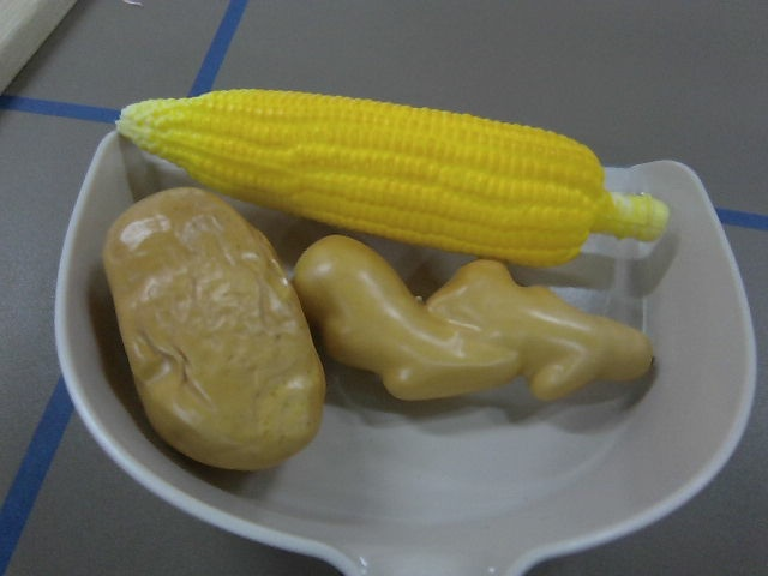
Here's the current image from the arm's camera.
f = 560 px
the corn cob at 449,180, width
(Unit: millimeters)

47mm

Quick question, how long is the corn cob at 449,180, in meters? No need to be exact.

0.21m

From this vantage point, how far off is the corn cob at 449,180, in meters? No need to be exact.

0.20m

